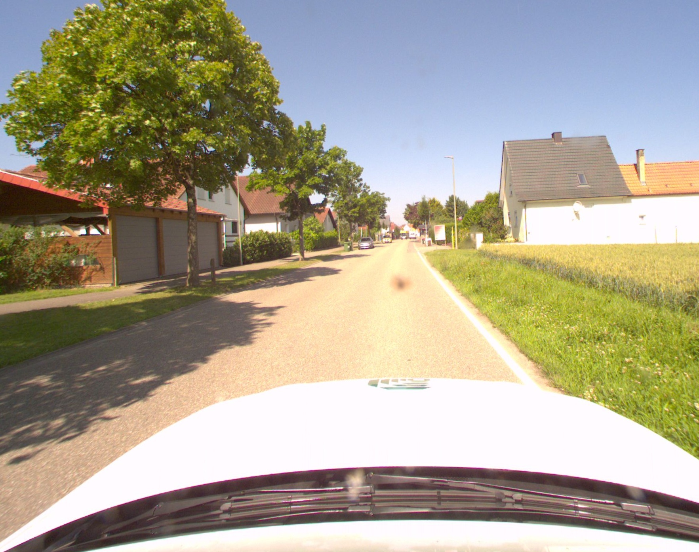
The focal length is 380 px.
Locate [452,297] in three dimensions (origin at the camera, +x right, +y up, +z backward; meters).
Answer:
(2.56, -0.51, -9.23)

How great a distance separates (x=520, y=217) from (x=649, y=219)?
1031 centimetres

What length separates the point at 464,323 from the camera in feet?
21.4

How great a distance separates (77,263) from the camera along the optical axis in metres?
15.8

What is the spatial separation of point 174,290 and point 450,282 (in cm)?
865

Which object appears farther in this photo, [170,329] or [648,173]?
[648,173]

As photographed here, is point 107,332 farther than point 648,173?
No

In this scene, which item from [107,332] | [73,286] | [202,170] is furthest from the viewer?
[73,286]

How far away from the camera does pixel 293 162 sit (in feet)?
77.1

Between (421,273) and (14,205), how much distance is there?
1566 centimetres

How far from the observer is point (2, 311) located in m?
11.0

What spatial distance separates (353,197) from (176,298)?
124 feet

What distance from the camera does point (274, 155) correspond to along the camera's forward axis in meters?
12.7

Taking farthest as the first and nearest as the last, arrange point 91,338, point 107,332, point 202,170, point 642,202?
1. point 642,202
2. point 202,170
3. point 107,332
4. point 91,338

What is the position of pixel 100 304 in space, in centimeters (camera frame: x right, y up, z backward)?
(-643, -66, -1108)

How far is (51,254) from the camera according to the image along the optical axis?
15098mm

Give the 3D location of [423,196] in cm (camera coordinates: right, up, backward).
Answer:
(908, 944, -4487)

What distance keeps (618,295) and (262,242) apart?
2430 cm

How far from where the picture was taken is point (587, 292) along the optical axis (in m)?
7.62

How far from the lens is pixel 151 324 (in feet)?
27.8

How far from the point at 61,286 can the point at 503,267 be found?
16498mm

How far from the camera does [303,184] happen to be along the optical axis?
23939 millimetres

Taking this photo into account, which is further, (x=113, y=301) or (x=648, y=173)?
(x=648, y=173)
